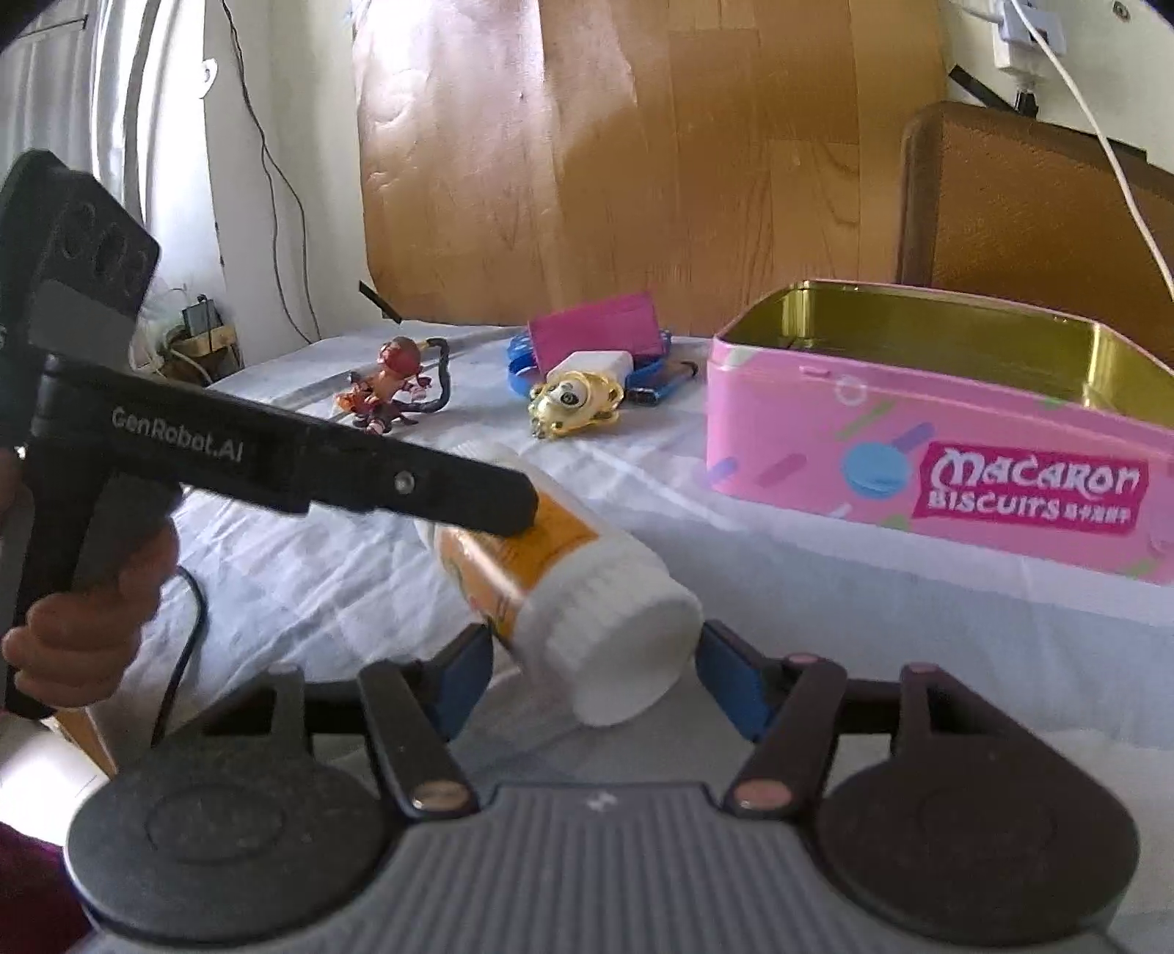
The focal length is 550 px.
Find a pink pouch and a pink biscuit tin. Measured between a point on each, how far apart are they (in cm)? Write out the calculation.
Pink pouch: at (617, 323), depth ≈ 40.2 cm
Pink biscuit tin: at (1017, 428), depth ≈ 15.4 cm
Offset across the image ≈ 17.8 cm
Depth offset = 40.2 − 15.4 = 24.8 cm
Distance = √(offset across the image² + depth offset²) = √(17.8² + 24.8²) = 30.5 cm
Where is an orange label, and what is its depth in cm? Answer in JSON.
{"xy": [495, 571], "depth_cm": 13.0}
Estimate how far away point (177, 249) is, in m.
0.68
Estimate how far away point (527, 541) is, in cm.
13.1
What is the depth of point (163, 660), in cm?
16.5
